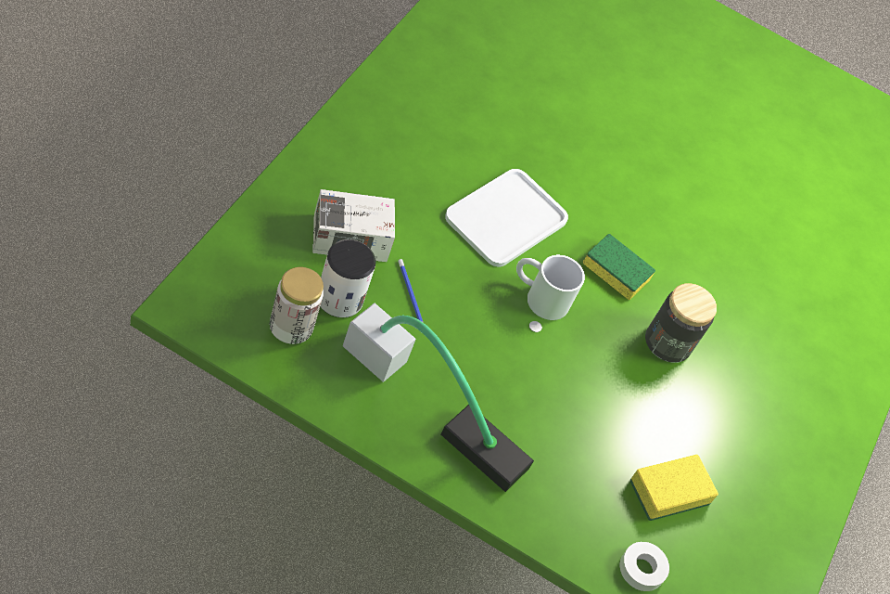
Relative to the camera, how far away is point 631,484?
2.095 meters

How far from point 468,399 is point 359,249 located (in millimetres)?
324

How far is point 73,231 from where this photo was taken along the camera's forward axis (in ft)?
9.688

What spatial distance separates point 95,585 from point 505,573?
78.1 cm

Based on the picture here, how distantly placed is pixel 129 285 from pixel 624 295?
113.3cm

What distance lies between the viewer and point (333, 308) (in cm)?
212.7

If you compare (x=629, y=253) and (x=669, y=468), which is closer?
(x=669, y=468)

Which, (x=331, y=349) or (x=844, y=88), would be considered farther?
(x=844, y=88)

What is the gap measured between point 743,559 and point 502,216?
0.688 metres

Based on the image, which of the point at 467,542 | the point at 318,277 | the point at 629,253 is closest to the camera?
the point at 318,277

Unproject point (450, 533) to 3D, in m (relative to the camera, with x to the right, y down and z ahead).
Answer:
(0.010, 0.467, 2.749)

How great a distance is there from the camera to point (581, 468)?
82.41 inches

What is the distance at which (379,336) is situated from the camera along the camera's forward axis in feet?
6.759

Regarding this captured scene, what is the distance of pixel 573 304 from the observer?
2.273 meters

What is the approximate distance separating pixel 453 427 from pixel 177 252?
3.750 feet

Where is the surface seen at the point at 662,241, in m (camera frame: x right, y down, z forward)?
(0.376, -0.095, 2.401)

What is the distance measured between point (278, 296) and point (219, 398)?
827 mm

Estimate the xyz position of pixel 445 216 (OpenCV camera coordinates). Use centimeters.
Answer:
(0.1, -13.4, 231.6)

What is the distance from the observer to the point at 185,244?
118.20 inches

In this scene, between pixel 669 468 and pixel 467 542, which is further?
pixel 467 542

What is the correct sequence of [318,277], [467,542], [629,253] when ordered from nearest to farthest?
[318,277]
[629,253]
[467,542]

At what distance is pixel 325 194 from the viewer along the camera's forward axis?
219.8 centimetres

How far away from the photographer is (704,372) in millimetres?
2256
